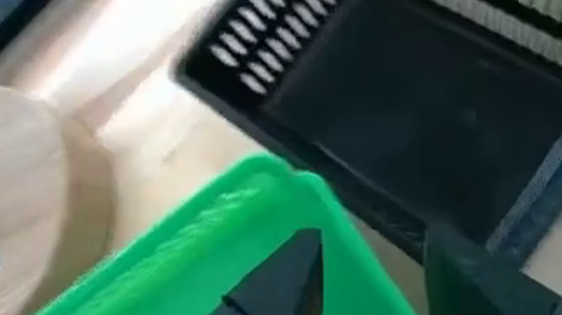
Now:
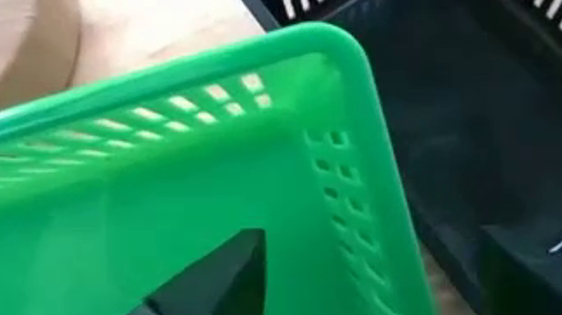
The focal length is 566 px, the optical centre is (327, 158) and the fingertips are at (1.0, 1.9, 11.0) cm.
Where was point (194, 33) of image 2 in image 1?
[191, 130]
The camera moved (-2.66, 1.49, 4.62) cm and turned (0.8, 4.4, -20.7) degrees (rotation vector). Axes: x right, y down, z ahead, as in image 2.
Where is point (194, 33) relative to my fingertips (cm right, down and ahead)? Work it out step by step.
Same point in image 1: (191, 130)
Lens distortion: small
With the camera's turn undone = (191, 130) rotated by (-0.8, -4.4, 20.7) degrees = (163, 82)
Shift in y = 82 - 33 = 49 px
Pixels from centre = 82 - 158 = -76 px
Depth = (focal length · move down - pixels from centre · move ahead) / shift = (566 · 1.49 - (-76) · 4.62) / 49 = (843.34 - (-351.12)) / 49 = 1194.46 / 49 = 24.4 cm
Right of the camera = (x - centre x) · depth / focal length = (194 - 327) · 24.4 / 566 = -5.7 cm
Down from the camera = (y - centre y) · depth / focal length = (33 - 158) · 24.4 / 566 = -5.4 cm
From the fingertips = (right, down, depth) - fingertips = (-5.7, -5.4, 24.4) - (1.0, 1.9, 11.0) = (-6.7, -7.3, 13.4) cm
If I closed now, would that point be between the fingertips? no
